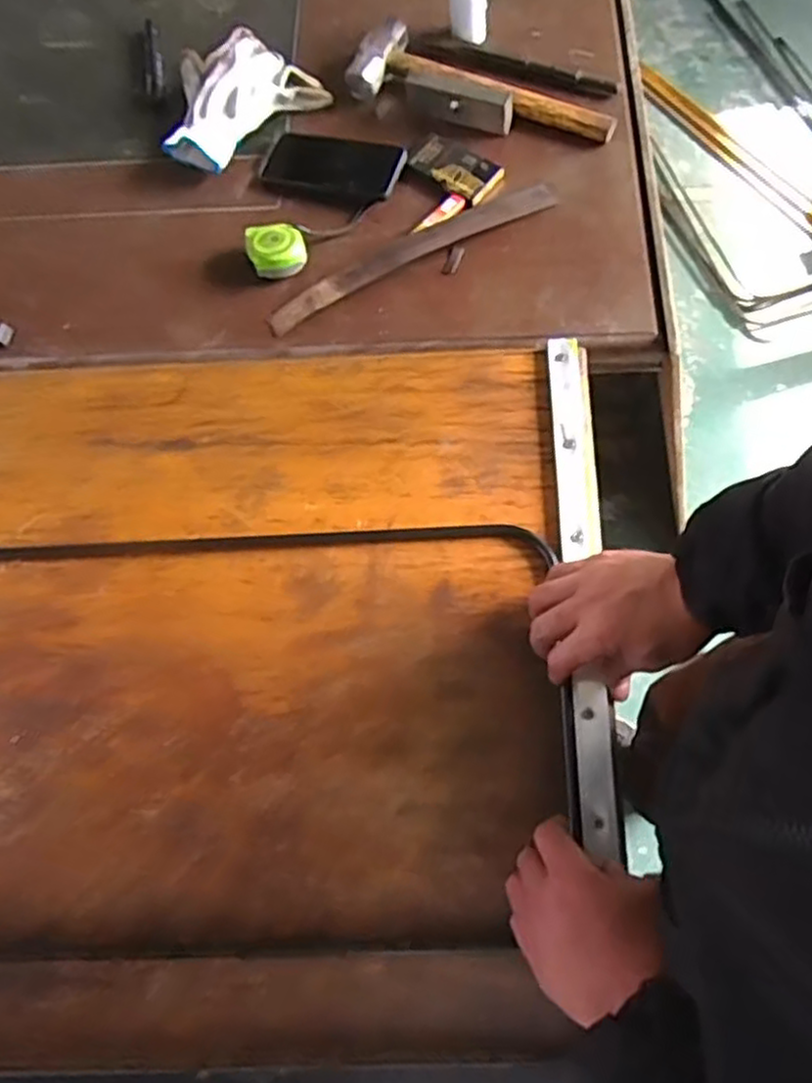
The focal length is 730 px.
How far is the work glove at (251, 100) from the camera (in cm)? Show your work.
Edge pixels: (163, 152), (300, 68)
Physical span ~ 18.6 cm
Apparent span = sqrt((300 - 163)**2 + (152 - 68)**2) = 161 px
Depth = focal length * physical span / apparent span = 730 * 18.6 / 161 = 84.3 cm
